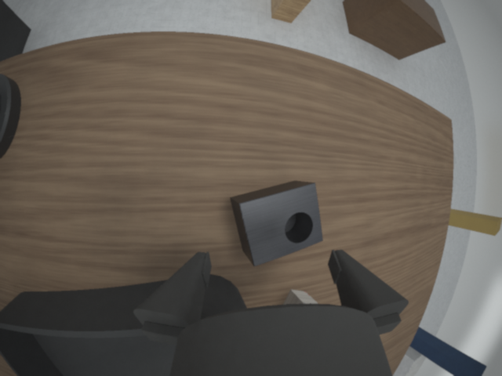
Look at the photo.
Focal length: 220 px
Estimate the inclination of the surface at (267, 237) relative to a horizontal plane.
0 degrees

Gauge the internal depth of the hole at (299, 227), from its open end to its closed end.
2.9 centimetres

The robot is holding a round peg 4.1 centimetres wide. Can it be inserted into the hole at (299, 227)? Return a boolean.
False

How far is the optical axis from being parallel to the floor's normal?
17 degrees

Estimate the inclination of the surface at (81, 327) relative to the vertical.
1 degree

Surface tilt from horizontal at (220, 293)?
90 degrees

